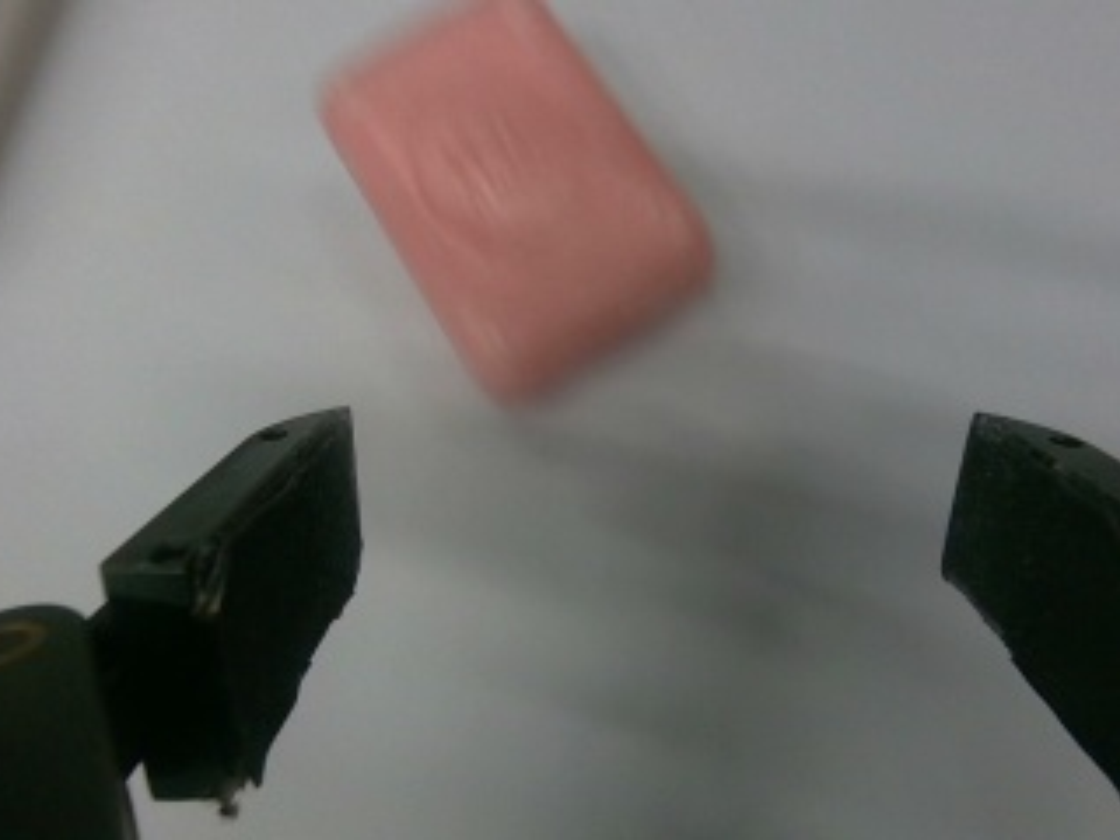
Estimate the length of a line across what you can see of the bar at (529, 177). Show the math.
Real size: about 5.0 cm
Endpoints: (404, 257), (626, 116)
Size in the image = sqrt((626 - 404)^2 + (257 - 116)^2) = 263 px
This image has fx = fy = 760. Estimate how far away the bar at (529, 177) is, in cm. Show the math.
Depth = focal length * real size / size in the image = 760 * 5.0 / 263 = 14.4 cm
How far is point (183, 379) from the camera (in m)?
0.175
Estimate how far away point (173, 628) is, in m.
0.060
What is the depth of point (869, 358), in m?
0.156
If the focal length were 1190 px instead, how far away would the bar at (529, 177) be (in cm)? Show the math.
Depth = focal length * real size / size in the image = 1190 * 5.0 / 263 = 22.6 cm
